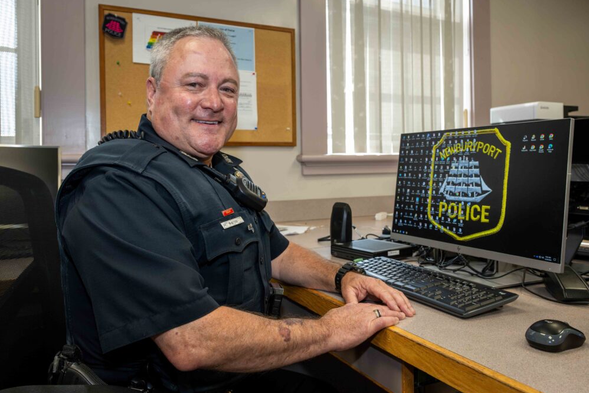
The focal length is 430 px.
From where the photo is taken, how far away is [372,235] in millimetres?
1744

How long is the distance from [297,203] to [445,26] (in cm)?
151

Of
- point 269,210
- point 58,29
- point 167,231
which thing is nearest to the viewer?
point 167,231

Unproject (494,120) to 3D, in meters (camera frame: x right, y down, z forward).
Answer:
(1.02, -0.39, 2.21)

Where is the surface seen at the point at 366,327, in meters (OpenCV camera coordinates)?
(0.14, 0.25, 0.82)

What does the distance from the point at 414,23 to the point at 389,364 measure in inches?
90.5

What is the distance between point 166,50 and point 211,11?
1185 mm

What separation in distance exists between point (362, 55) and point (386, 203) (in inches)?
34.3

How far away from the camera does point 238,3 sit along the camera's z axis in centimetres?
217

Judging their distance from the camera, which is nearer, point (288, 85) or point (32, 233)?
point (32, 233)

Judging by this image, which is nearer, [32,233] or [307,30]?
[32,233]

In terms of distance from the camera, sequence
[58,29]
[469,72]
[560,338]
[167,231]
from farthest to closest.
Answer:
[469,72] > [58,29] > [167,231] > [560,338]

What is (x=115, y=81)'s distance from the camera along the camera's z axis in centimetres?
193

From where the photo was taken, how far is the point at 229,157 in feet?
4.33

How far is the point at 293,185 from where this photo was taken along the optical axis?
2.32 meters

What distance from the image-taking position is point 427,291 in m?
0.92

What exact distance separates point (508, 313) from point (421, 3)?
2.31m

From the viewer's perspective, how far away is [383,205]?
2.58 meters

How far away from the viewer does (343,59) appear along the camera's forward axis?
243 centimetres

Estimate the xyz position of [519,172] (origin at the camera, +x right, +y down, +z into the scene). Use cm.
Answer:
(51, -5, 98)

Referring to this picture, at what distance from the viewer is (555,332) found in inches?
25.9

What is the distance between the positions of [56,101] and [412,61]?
1941 millimetres
